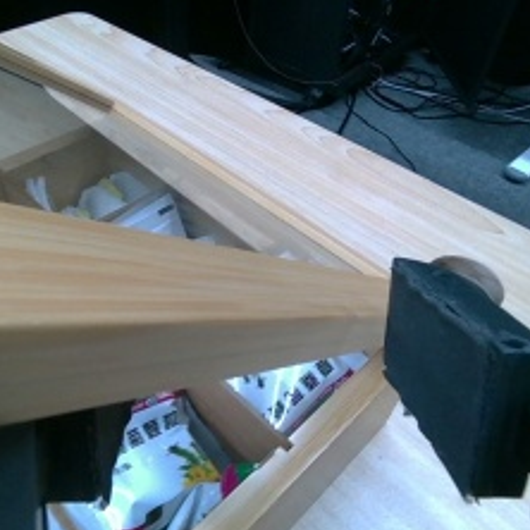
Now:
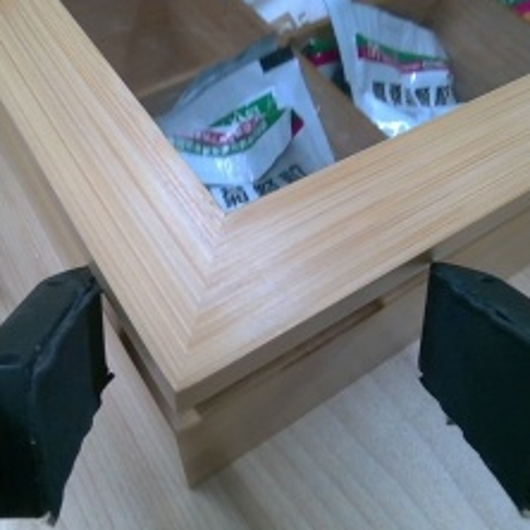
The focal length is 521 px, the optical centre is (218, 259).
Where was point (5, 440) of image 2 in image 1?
on the gripper
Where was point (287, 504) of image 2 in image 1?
out of view
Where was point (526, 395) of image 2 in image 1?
on the gripper
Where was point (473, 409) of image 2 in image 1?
on the gripper
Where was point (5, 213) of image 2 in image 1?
out of view
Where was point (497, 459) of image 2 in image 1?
on the gripper
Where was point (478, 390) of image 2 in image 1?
on the gripper
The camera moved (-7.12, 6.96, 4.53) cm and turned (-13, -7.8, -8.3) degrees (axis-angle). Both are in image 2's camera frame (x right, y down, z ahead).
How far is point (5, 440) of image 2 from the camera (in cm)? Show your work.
In image 1: it moves with the camera, so can't triangulate
Depth by eye ≈ 6.6 cm
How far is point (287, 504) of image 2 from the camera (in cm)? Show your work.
In image 1: out of view, so can't triangulate
Depth by eye ≈ 15.6 cm
